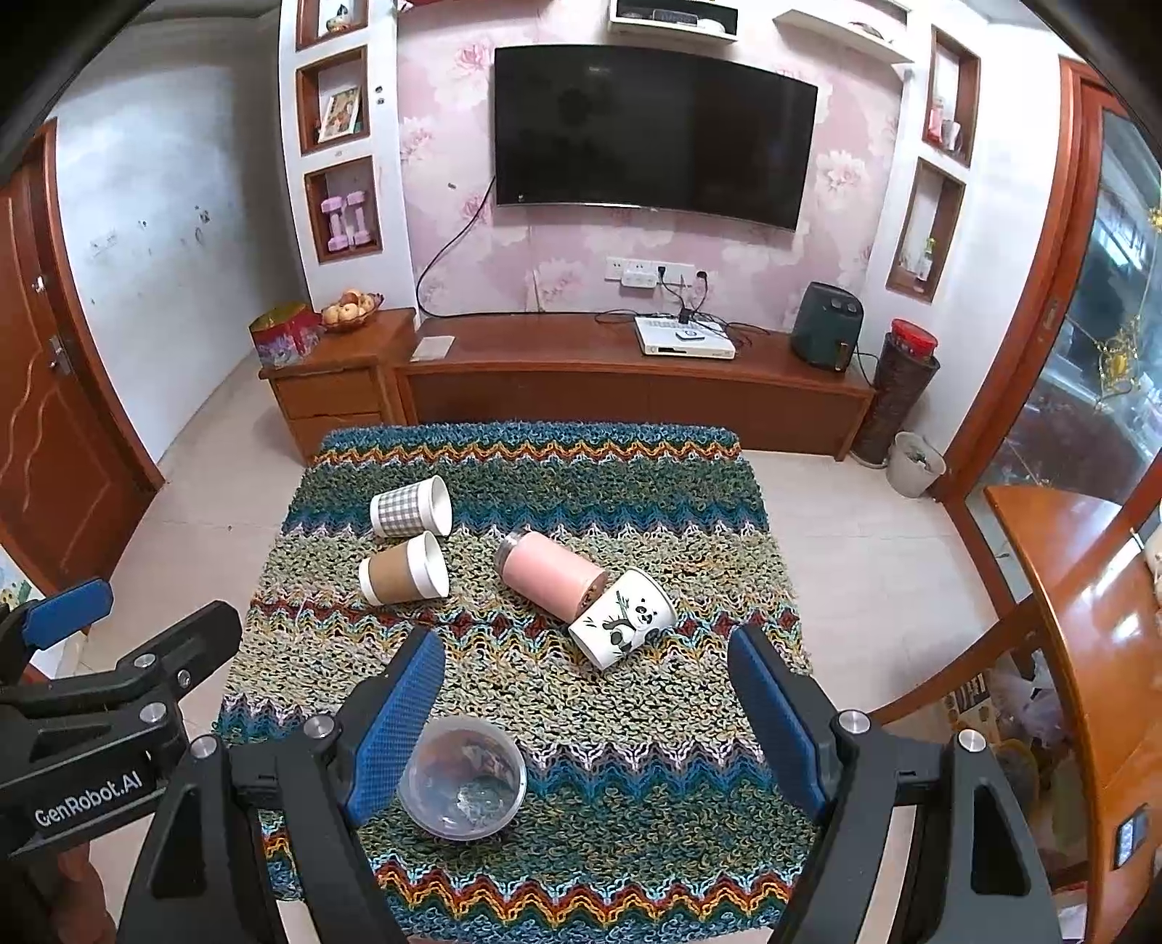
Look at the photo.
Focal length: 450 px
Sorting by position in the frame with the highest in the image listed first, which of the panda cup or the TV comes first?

the TV

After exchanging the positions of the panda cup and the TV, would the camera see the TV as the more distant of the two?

no

